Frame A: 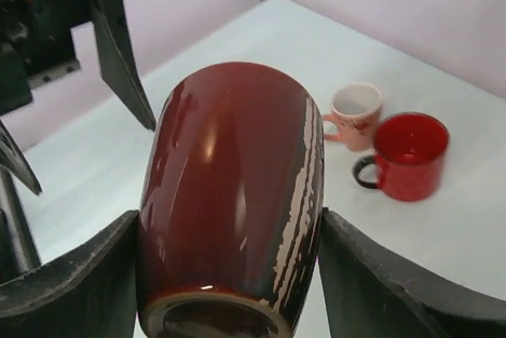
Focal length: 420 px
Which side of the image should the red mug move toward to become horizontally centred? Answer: left
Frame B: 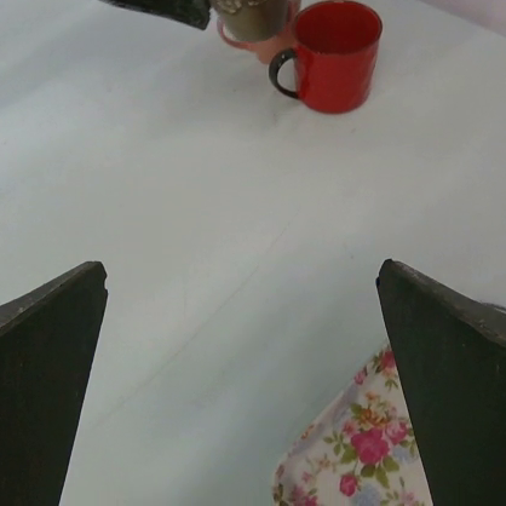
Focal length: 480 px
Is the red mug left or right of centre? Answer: right
